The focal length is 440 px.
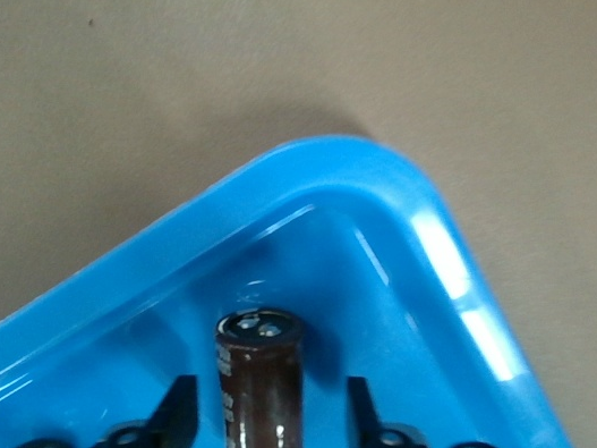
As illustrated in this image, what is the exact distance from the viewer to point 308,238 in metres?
0.150

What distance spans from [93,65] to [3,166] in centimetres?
4.6

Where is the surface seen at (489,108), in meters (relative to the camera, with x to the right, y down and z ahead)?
(0.062, -0.038, 0.145)

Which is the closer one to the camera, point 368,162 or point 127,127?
point 368,162

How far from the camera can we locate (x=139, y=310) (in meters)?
0.153

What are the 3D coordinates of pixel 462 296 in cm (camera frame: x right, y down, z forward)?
(4.8, 2.1, 12.8)

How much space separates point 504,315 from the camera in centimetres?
16.1

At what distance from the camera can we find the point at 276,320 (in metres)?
0.146

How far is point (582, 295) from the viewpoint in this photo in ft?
0.523

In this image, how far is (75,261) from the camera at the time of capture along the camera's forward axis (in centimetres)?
15.4

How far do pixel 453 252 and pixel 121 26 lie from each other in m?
0.121

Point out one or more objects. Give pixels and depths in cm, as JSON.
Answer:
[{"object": "brown electrolytic capacitor", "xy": [259, 408], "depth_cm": 13.1}]

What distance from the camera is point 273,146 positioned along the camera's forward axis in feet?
0.481

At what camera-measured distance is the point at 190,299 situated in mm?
153

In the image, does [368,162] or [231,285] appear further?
[231,285]

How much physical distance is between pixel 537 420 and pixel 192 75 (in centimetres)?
15.5

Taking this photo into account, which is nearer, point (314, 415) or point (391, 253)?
point (391, 253)

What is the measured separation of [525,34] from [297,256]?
10.1 centimetres
